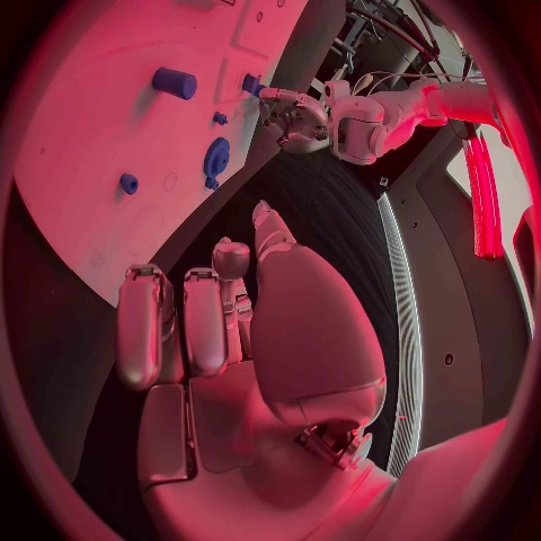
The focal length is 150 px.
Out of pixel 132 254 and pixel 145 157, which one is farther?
pixel 132 254

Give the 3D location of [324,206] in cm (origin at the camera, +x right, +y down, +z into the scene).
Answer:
(46.2, -40.8, 112.8)

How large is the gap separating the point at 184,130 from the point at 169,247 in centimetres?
17.6

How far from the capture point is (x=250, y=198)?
28.79 inches

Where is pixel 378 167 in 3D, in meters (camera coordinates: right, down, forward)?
(2.125, -1.569, 2.177)

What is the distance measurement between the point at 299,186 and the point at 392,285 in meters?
1.317

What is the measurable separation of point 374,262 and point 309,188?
84.2cm

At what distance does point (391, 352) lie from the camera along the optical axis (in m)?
0.893

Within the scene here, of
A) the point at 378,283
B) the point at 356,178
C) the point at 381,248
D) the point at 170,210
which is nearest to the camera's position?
the point at 170,210

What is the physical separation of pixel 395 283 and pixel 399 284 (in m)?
0.060

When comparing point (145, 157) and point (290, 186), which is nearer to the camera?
point (145, 157)

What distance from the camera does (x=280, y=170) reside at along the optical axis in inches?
40.61

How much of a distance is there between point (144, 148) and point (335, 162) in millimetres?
2584

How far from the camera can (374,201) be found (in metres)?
2.427

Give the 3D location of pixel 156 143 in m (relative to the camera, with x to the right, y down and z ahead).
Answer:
(-0.111, -0.102, 0.109)

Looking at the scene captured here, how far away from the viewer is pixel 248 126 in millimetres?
265

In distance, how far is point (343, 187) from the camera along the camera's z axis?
1631mm

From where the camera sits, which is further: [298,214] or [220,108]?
[298,214]

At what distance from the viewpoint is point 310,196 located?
1.086m

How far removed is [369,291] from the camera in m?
0.985

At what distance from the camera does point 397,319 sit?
44.22 inches

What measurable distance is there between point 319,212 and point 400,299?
118.3 centimetres

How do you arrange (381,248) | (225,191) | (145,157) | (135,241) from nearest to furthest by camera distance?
(145,157), (135,241), (225,191), (381,248)
